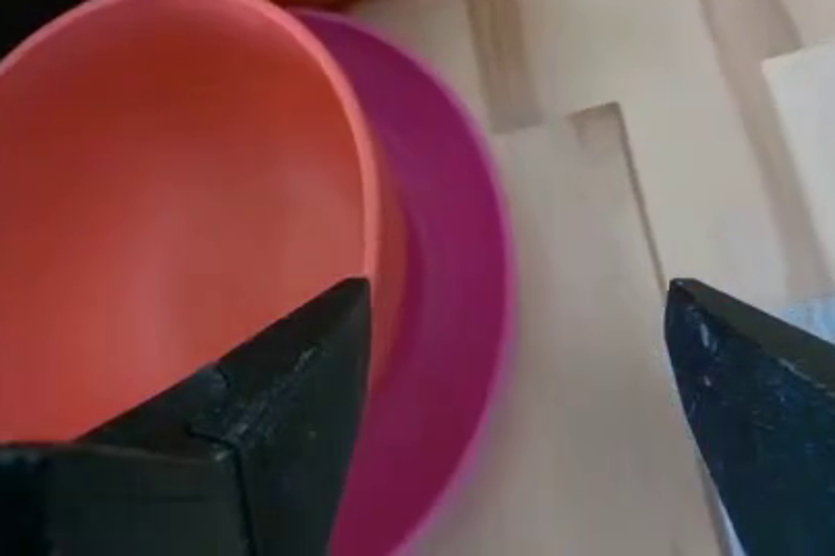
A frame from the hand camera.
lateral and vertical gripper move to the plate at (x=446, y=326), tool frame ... 1.4 cm left; 4.6 cm down
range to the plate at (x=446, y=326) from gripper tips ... 8.5 cm
